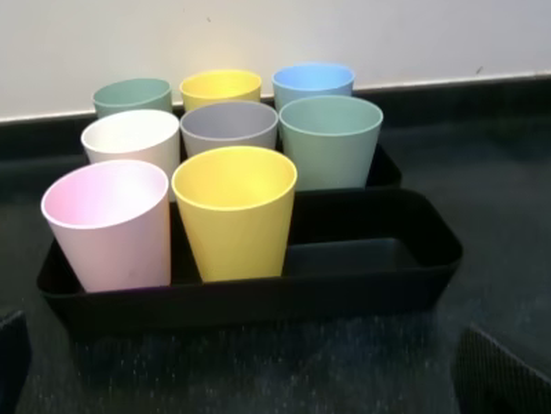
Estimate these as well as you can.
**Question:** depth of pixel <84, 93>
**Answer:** 46.4 cm.

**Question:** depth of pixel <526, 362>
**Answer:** 8.5 cm.

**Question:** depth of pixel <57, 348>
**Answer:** 26.8 cm.

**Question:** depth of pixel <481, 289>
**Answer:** 31.5 cm.

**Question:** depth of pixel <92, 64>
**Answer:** 44.9 cm.

